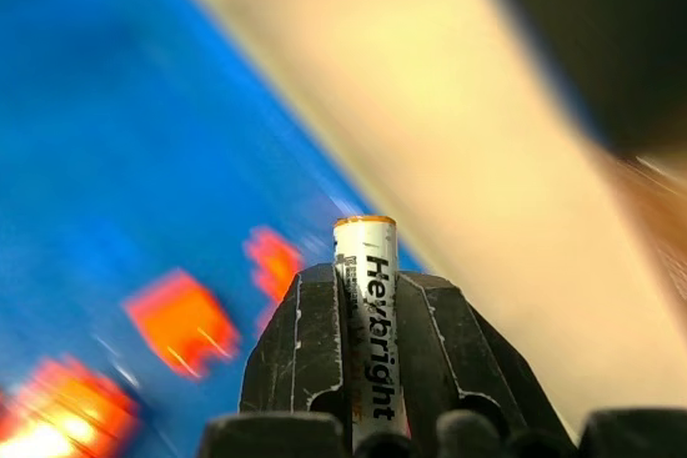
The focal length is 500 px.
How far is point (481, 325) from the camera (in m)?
0.08
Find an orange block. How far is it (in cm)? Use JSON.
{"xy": [177, 316], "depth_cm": 21.1}
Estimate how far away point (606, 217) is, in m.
0.27
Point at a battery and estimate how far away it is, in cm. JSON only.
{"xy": [366, 245], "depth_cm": 10.8}
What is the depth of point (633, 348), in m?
0.24
